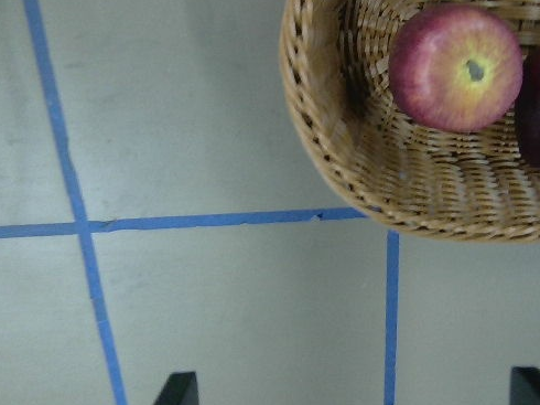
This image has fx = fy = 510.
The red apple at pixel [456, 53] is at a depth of 28 cm.
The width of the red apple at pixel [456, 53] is 7 cm.
